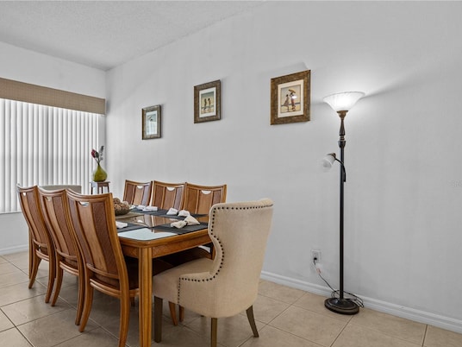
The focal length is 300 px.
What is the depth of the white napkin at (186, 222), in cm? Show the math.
Edges: (170, 226), (197, 219)
Actual size ≈ 19.4 cm
Apparent size = sqrt((197 - 170)^2 + (226 - 219)^2) = 28 px
Distance from the camera = focal length * actual size / apparent size = 300 * 19.4 / 28 = 207.9 cm
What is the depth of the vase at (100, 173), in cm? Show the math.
Edges: (99, 163), (99, 182)
Actual size ≈ 25.3 cm
Apparent size = 182 - 163 = 19 px
Distance from the camera = focal length * actual size / apparent size = 300 * 25.3 / 19 = 399.5 cm
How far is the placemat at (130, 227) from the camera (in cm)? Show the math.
Edges: (117, 231), (144, 226)
Actual size ≈ 18.9 cm
Apparent size = sqrt((144 - 117)^2 + (231 - 226)^2) = 27 px
Distance from the camera = focal length * actual size / apparent size = 300 * 18.9 / 27 = 210.0 cm
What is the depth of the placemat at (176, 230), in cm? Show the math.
Edges: (154, 229), (207, 227)
Actual size ≈ 35.9 cm
Apparent size = sqrt((207 - 154)^2 + (229 - 227)^2) = 53 px
Distance from the camera = focal length * actual size / apparent size = 300 * 35.9 / 53 = 203.2 cm
